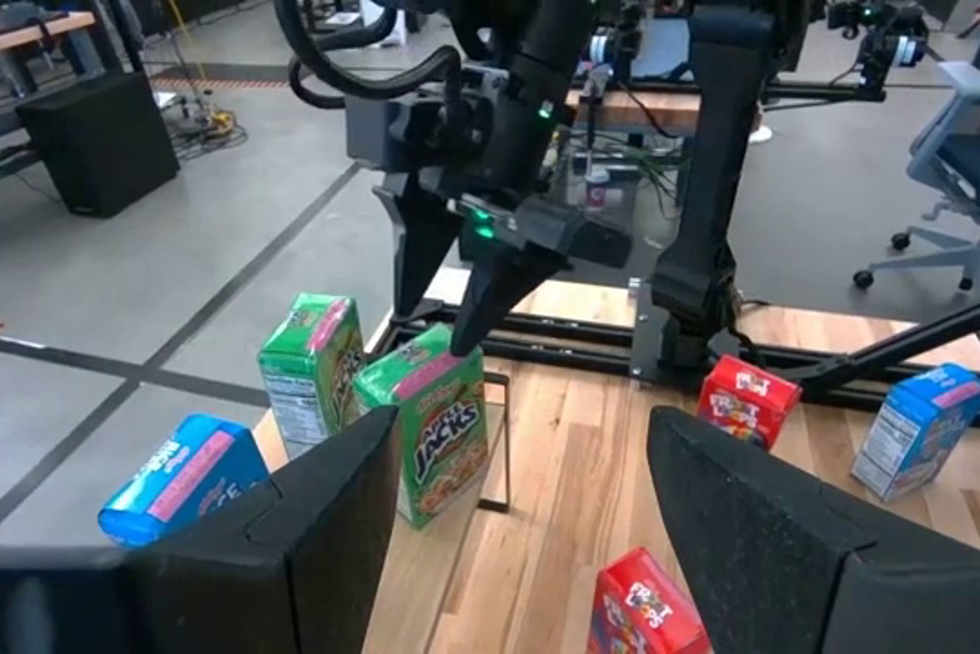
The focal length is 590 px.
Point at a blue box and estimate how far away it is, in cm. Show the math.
Location: (933, 402)
Opposite edges: (875, 492), (957, 366)
Size in the image = sqrt((957 - 875)^2 + (492 - 366)^2) = 150 px
Actual size ≈ 14.0 cm
Distance from the camera = focal length * actual size / size in the image = 590 * 14.0 / 150 = 55.1 cm
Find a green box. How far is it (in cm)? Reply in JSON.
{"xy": [425, 380], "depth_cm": 34.5}
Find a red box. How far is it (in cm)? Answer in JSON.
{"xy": [748, 402], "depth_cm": 53.0}
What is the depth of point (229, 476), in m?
0.31
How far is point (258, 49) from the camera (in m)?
5.43
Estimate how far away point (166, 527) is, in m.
0.28
